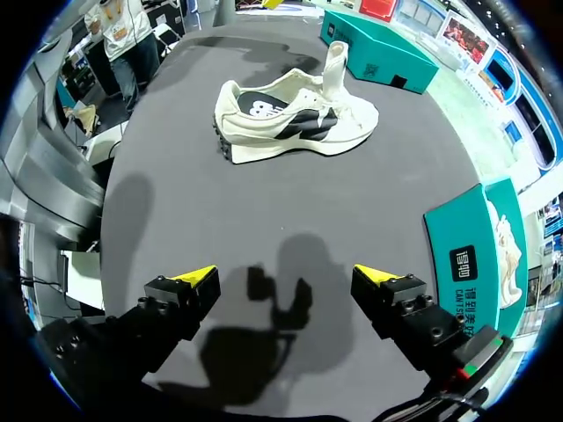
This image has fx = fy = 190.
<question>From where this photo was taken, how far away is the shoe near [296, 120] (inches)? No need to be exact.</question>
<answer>It's roughly 9 inches from the lens.</answer>
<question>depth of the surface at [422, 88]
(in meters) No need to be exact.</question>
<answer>Its depth is about 0.41 meters.</answer>
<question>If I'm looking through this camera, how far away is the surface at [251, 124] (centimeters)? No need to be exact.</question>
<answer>Estimated at 23 centimeters.</answer>
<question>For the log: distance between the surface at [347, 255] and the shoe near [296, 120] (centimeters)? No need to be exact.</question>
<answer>roughly 20 centimeters</answer>
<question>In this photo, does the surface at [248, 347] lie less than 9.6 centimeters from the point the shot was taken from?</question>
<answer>no</answer>
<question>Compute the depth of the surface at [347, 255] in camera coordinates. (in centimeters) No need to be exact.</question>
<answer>Looks like 25 centimeters.</answer>
